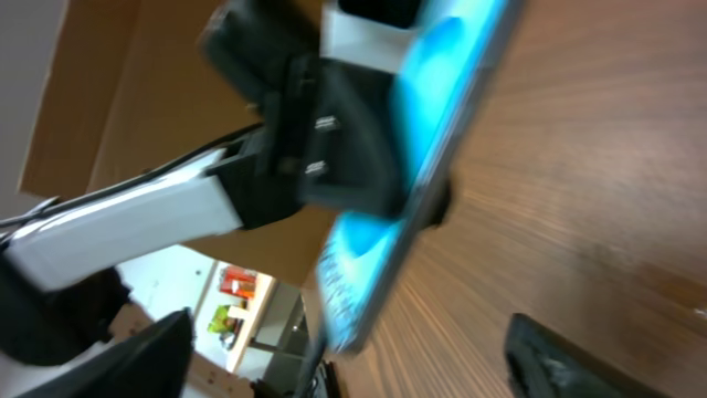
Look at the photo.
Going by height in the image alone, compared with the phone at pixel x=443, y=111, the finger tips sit lower.
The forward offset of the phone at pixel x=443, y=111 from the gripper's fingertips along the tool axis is 3 centimetres.
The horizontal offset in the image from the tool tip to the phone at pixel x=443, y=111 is 3 centimetres to the right.
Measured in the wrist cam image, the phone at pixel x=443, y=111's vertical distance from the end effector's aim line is 5 centimetres up.
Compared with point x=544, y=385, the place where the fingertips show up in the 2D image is higher.
